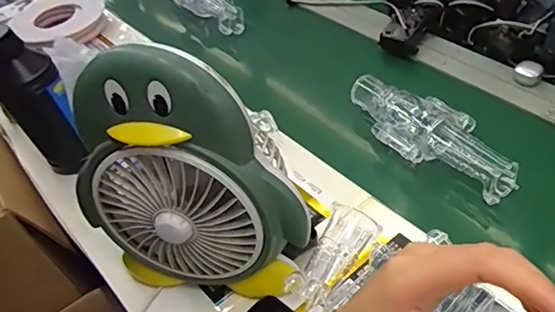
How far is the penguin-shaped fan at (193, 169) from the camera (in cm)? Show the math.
Edge pixels: (116, 45), (274, 295)
Physical size ≈ 30.5 cm
Apparent size = sqrt((274 - 116)^2 + (295 - 45)^2) = 296 px
Focal length ≈ 480 px
Distance = focal length * physical size / apparent size = 480 * 30.5 / 296 = 49.5 cm
